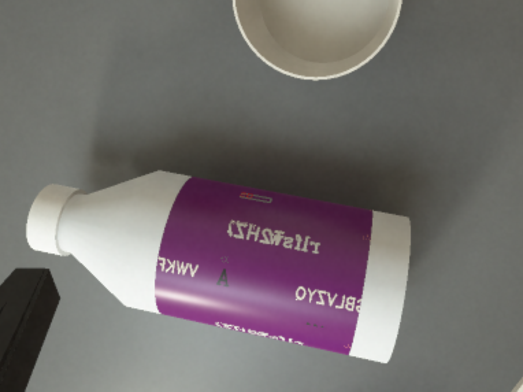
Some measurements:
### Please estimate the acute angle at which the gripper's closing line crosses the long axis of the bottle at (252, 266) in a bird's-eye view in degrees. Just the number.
8

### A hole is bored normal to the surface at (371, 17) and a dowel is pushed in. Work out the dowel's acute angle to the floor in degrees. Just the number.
90

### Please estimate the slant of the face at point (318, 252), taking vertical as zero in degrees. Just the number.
51

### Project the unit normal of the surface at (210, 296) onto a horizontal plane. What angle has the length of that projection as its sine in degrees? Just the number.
9

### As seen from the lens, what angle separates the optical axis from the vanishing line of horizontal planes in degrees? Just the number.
69

